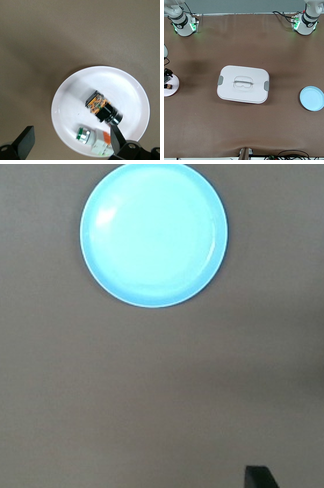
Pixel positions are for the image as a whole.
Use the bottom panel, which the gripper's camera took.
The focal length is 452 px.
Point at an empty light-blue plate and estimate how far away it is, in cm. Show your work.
Position in the image: (153, 231)
Edge pixels: (80, 232), (227, 232)
Size in pixels = 227 − 80 = 147 px
Actual size ≈ 18.5 cm
Depth = focal length × actual size ÷ size in pixels = 452 × 18.5 ÷ 147 = 56.9 cm
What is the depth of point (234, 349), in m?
0.61
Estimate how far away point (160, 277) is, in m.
0.59
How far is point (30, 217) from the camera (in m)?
0.59
